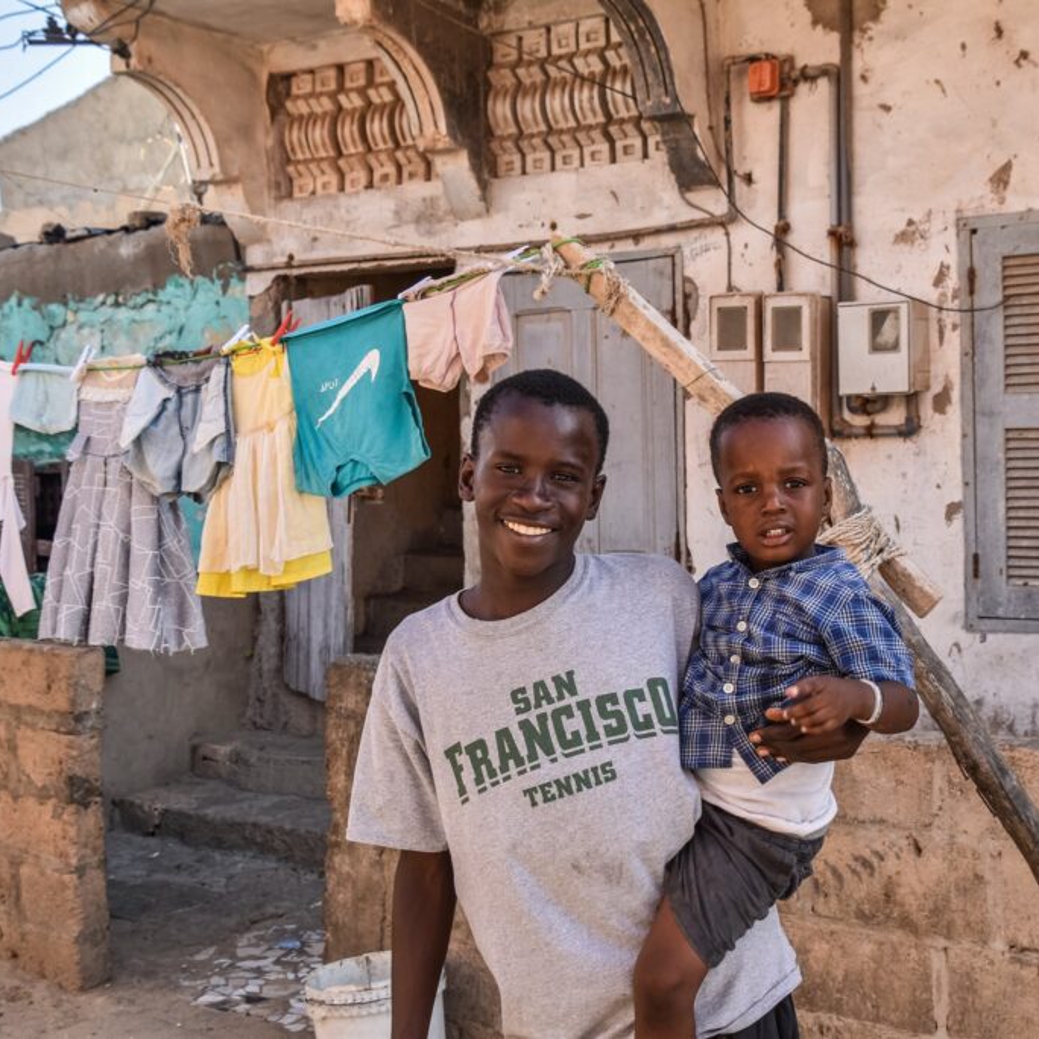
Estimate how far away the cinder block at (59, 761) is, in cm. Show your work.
Edge pixels: (18, 766), (100, 766)
True size ≈ 29.5 cm
Size in pixels = 100 - 18 = 82 px
Focal length ≈ 1420 px
Depth = focal length · true size / size in pixels = 1420 · 29.5 / 82 = 510.9 cm
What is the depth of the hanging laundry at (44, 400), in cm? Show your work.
Edge pixels: (45, 366), (45, 435)
True size ≈ 27.0 cm
Size in pixels = 435 - 366 = 69 px
Depth = focal length · true size / size in pixels = 1420 · 27.0 / 69 = 555.7 cm
